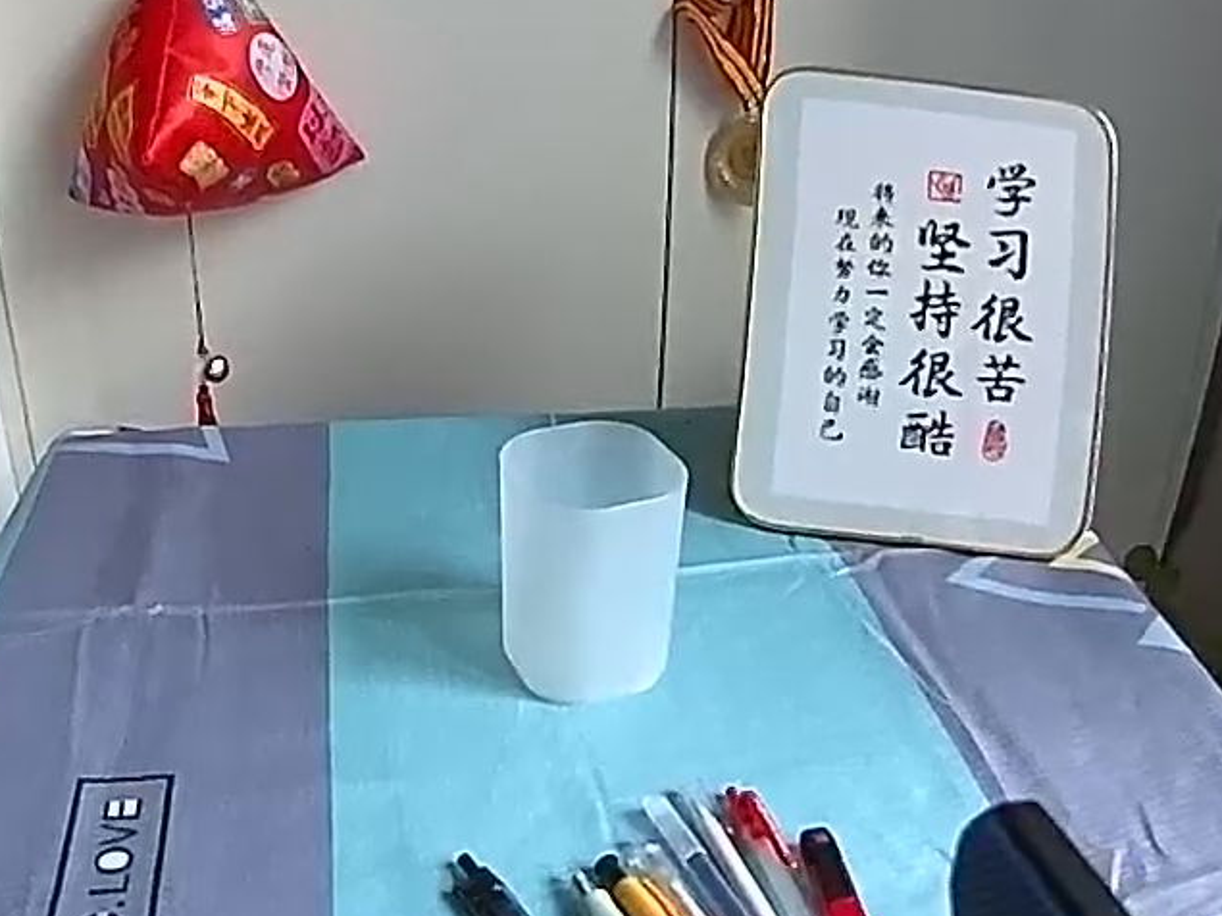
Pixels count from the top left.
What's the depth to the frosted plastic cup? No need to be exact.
~47 centimetres
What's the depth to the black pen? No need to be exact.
~39 centimetres
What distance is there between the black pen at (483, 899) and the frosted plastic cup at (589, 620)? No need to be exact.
~13 centimetres
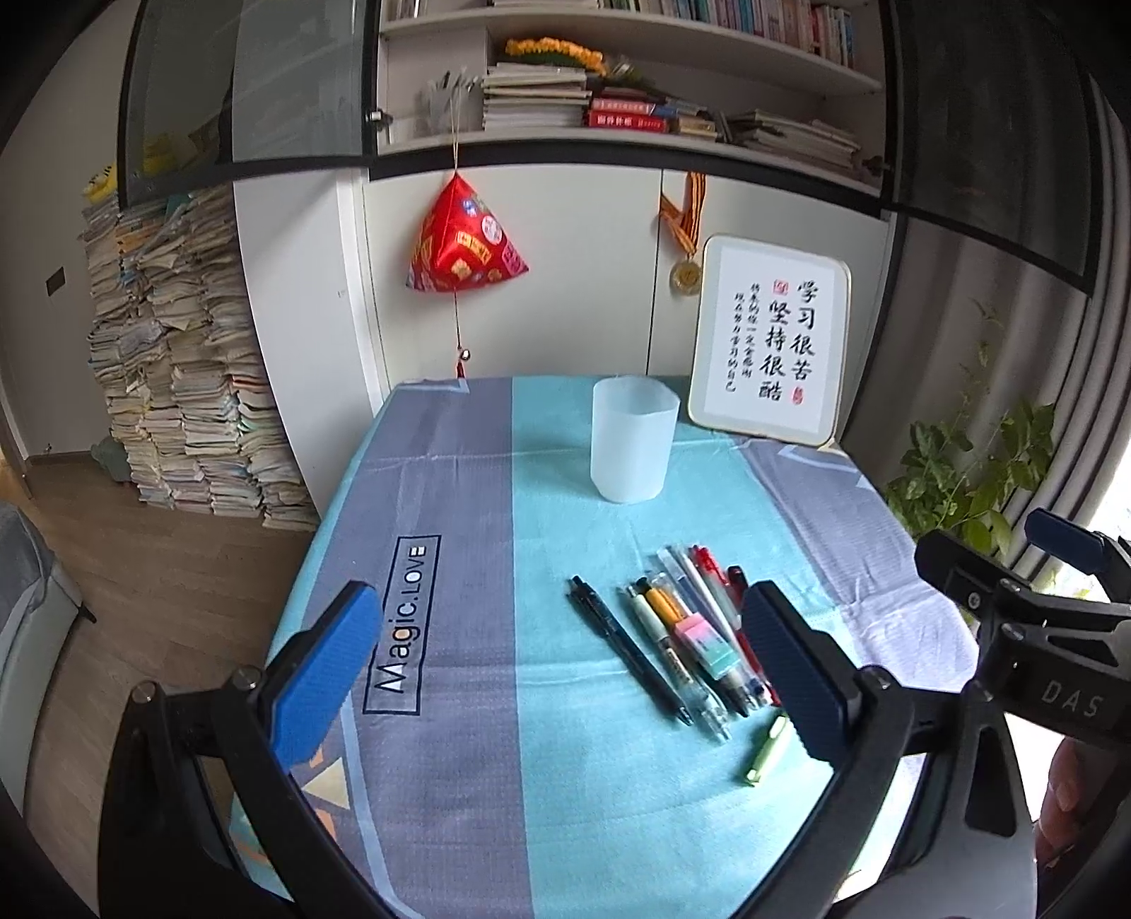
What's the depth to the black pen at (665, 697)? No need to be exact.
~24 centimetres
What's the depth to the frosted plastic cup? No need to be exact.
~37 centimetres
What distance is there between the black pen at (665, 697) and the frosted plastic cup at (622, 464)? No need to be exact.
~20 centimetres
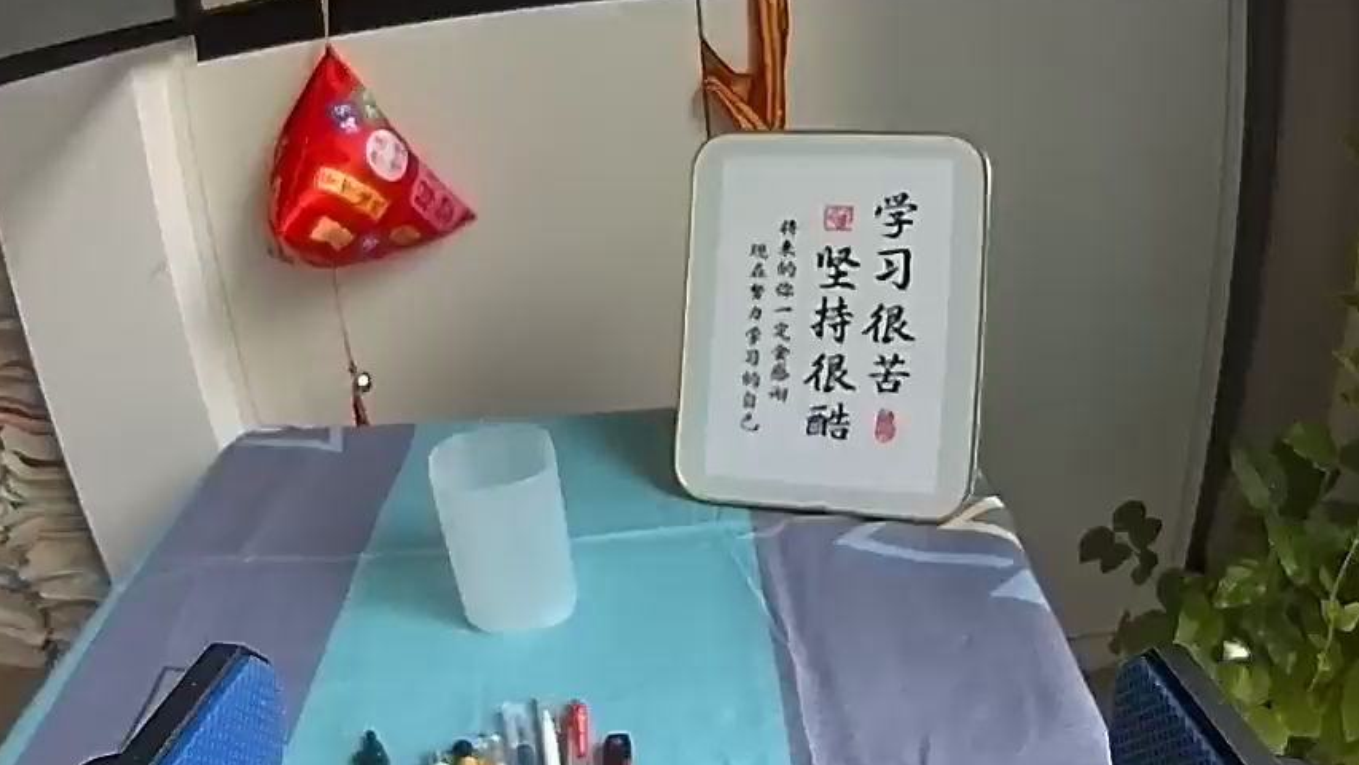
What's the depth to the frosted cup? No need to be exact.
~49 centimetres
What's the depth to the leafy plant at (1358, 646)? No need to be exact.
~57 centimetres
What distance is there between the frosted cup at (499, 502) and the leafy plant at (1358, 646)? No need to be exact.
~60 centimetres
